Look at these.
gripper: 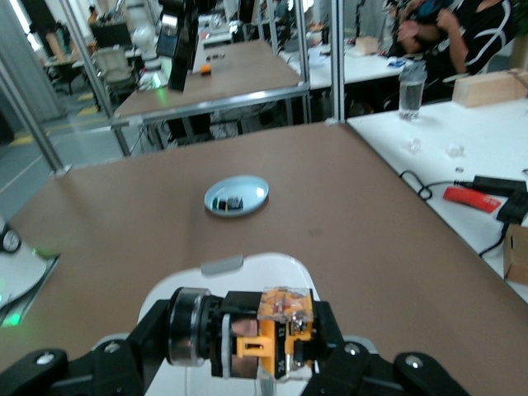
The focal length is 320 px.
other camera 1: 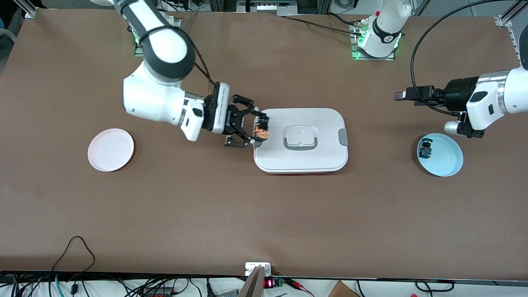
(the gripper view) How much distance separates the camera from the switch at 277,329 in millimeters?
125 millimeters
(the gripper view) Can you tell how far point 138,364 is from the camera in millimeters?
116 millimeters
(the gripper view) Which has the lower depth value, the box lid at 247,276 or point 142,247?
the box lid at 247,276
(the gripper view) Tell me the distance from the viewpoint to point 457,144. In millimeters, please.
1011 millimeters
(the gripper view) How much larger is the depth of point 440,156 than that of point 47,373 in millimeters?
863 millimeters
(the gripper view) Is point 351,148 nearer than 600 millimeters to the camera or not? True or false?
false
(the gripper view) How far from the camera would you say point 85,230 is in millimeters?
902 millimeters
